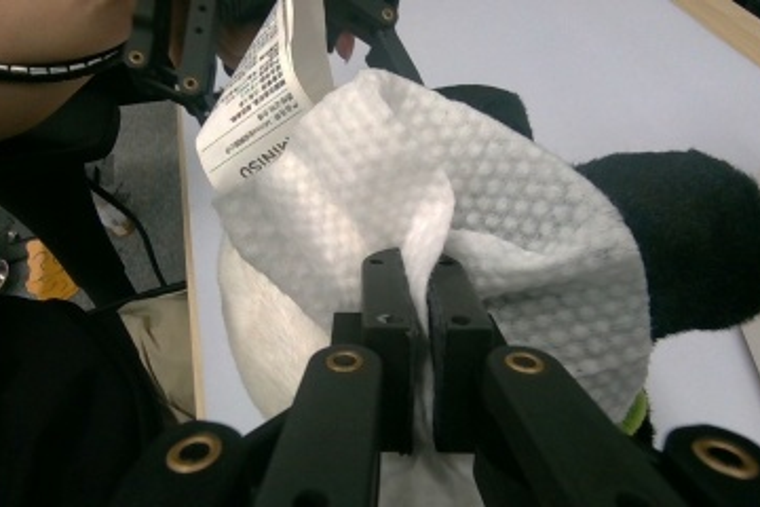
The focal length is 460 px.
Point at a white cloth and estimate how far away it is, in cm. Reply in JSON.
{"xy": [402, 174], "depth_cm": 11.1}
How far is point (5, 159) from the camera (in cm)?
39.4
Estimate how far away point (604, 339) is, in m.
0.096
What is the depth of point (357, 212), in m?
0.119
